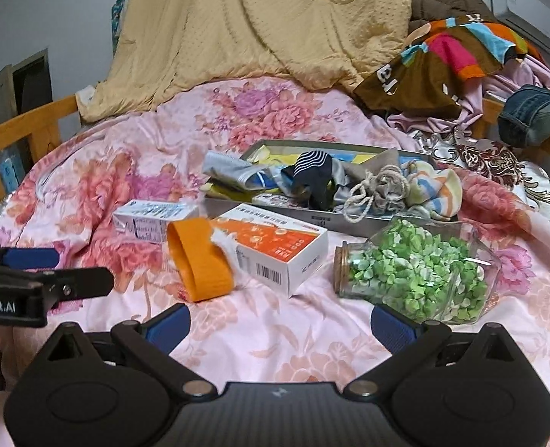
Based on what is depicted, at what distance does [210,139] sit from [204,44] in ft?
1.568

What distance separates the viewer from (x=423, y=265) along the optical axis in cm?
23.5

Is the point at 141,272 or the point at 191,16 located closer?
the point at 141,272

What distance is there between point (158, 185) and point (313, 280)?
329 mm

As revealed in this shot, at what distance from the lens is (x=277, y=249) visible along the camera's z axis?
10.83 inches

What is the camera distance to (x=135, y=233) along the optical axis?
34.4 centimetres

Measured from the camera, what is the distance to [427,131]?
582 mm

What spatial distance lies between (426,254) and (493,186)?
20.8cm

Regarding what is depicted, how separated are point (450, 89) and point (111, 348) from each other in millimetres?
760

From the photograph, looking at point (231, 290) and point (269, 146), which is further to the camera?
point (269, 146)

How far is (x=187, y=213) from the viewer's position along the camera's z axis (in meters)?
0.342

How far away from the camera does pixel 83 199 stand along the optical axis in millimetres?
339

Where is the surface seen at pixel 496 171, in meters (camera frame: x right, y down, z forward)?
(0.364, -0.092, 0.355)

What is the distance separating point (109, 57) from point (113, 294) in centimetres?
143.9

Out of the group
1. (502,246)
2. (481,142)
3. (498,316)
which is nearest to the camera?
(498,316)

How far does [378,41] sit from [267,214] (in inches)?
30.71

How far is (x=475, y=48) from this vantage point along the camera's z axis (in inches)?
18.46

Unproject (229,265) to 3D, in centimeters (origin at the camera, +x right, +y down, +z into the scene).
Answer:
(-4.5, 4.0, 27.3)

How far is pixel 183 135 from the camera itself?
672 mm

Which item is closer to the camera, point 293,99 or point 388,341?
point 388,341

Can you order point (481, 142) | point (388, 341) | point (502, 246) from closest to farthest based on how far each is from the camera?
point (388, 341) < point (502, 246) < point (481, 142)

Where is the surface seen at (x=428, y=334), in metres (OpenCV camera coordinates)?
(0.049, 0.035, 0.075)

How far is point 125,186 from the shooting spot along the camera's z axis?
42.5 cm
